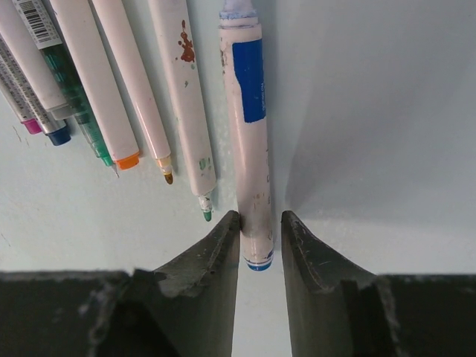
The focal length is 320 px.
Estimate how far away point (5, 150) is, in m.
0.186
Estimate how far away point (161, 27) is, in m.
0.110
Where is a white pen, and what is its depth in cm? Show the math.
Position in the image: (184, 59)
Opposite edges: (174, 111), (203, 105)
Apparent span = sqrt((203 - 174)^2 + (111 - 105)^2) = 30 px
True span ≈ 1.2 cm
Distance = focal length * true span / apparent span = 320 * 1.2 / 30 = 12.8 cm
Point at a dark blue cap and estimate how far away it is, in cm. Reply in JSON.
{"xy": [59, 137], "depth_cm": 15.8}
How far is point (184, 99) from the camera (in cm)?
12.3
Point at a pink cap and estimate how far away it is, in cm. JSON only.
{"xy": [31, 124], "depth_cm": 15.6}
